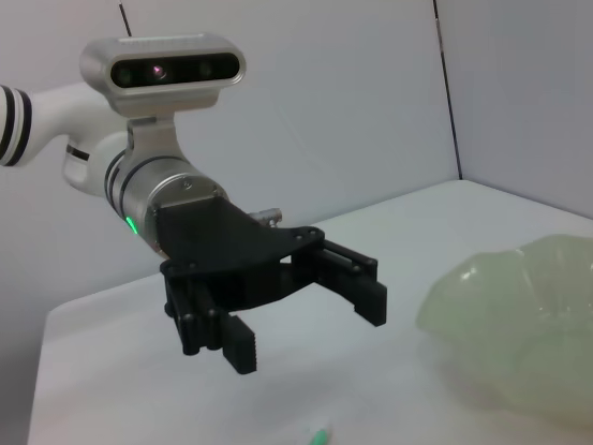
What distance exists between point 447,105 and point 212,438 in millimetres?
619

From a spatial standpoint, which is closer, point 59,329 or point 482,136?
point 59,329

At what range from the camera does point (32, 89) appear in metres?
0.781

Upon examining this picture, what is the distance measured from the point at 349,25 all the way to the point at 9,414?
2.251 ft

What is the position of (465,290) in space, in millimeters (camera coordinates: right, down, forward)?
(138, 55, 526)

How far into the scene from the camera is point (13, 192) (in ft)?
2.663

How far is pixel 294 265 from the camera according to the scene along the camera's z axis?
0.339 m

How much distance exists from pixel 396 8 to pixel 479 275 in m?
0.476

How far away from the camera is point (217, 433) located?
0.492 meters

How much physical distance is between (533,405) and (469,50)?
550 mm

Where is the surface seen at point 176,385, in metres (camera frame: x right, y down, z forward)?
(-0.105, 0.143, 0.575)

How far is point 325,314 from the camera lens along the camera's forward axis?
637 mm

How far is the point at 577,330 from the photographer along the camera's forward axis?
50.6 centimetres

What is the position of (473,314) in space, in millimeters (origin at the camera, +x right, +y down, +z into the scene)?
(142, 74, 516)

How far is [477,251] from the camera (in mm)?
698

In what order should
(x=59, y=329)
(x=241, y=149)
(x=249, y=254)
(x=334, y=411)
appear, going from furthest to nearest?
1. (x=241, y=149)
2. (x=59, y=329)
3. (x=334, y=411)
4. (x=249, y=254)

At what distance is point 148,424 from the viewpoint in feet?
1.729

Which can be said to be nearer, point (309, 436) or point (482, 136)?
point (309, 436)

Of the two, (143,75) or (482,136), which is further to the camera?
(482,136)

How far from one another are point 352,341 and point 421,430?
146 millimetres

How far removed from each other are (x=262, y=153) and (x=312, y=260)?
0.550 meters

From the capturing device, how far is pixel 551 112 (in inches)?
28.36

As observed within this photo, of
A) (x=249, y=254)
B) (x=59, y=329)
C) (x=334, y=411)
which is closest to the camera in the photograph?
(x=249, y=254)
